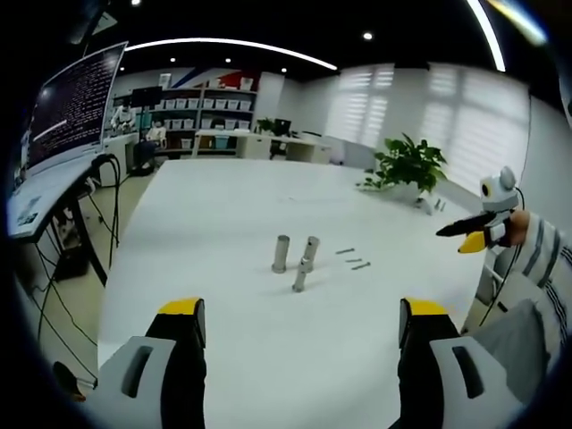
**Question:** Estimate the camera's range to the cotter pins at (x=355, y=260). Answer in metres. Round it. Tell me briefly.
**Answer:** From the lens, the cotter pins at (x=355, y=260) is about 0.38 metres away.

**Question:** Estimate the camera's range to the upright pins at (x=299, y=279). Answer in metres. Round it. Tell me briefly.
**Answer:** From the lens, the upright pins at (x=299, y=279) is about 0.27 metres away.

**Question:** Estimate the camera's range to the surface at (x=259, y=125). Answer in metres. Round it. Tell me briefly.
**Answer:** From the lens, the surface at (x=259, y=125) is about 3.02 metres away.

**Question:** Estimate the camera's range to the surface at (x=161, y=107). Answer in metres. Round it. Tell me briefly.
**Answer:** From the lens, the surface at (x=161, y=107) is about 3.23 metres away.

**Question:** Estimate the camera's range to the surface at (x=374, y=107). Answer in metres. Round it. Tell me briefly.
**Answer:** From the lens, the surface at (x=374, y=107) is about 2.76 metres away.

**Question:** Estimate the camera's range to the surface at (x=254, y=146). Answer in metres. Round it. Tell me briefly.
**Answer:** From the lens, the surface at (x=254, y=146) is about 2.69 metres away.

